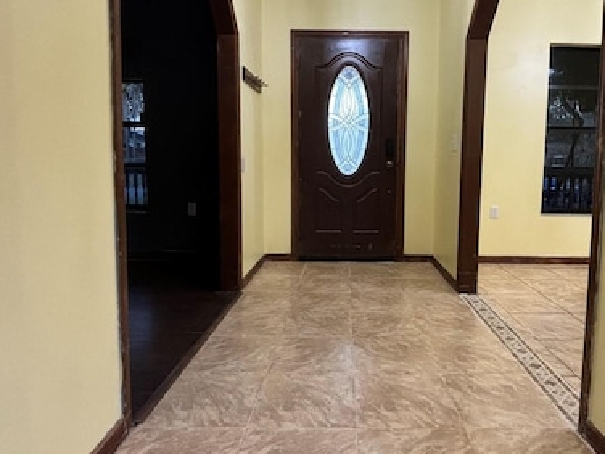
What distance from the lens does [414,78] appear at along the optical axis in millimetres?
4180

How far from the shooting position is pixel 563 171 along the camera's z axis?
4.27m

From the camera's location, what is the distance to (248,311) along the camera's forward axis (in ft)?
10.1

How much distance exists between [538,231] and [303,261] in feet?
7.04

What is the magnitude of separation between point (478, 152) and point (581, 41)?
1834mm

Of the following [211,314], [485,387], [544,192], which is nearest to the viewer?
[485,387]

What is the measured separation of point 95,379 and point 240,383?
677 millimetres

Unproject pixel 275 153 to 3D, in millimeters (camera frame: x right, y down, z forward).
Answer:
(-217, -663, 4409)

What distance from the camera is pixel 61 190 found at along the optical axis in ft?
4.40

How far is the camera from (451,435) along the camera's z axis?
5.46 ft

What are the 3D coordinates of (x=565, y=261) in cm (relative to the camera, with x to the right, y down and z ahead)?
(239, 31, 426)

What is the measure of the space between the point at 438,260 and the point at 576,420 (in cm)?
244

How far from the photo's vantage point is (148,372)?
2.28 metres

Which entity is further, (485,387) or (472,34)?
(472,34)

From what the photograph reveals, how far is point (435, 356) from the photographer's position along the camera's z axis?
2320 millimetres

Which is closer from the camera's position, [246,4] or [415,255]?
[246,4]

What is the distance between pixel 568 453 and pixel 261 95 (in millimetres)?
3440

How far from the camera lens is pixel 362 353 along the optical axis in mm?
2376

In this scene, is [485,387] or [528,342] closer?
[485,387]

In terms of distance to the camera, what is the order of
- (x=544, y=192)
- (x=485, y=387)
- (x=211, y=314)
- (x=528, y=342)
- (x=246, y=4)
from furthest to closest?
(x=544, y=192) > (x=246, y=4) > (x=211, y=314) > (x=528, y=342) > (x=485, y=387)

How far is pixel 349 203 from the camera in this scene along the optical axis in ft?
14.5

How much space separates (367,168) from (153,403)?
2.91 m

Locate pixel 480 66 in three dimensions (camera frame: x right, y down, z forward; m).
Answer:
(1.20, -1.07, 3.14)
